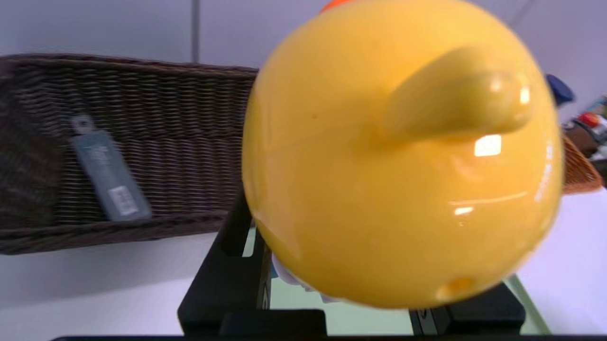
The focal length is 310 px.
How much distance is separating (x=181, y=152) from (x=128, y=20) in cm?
15.7

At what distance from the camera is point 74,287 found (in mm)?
288

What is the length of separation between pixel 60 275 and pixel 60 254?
0.021 metres

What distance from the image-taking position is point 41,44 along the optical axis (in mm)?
298

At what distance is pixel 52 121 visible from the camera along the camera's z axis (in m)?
0.327

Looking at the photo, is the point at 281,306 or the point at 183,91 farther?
the point at 183,91

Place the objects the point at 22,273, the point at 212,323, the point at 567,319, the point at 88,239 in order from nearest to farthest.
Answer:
the point at 212,323 < the point at 88,239 < the point at 22,273 < the point at 567,319

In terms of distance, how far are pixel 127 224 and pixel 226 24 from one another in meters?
0.223

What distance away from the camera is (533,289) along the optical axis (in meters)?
0.426

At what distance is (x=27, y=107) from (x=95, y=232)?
0.570ft

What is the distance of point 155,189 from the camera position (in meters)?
0.353

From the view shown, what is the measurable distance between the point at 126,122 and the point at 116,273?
0.173 metres

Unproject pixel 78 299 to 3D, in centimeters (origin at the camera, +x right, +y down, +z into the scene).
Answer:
(-20.8, 12.3, 28.4)

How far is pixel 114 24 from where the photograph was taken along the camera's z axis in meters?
0.298

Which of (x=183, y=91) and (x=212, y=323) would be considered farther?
(x=183, y=91)

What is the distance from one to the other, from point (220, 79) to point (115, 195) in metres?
0.171

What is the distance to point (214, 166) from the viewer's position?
0.392m

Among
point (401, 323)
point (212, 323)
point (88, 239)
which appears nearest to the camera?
point (212, 323)

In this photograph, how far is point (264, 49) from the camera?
36.3cm

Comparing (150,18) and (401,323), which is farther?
(401,323)

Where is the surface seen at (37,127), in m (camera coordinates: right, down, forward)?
(-0.269, -0.042, 0.309)

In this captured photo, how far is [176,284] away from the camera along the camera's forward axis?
31.3 centimetres

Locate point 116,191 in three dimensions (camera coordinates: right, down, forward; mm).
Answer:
(-192, 24, 317)
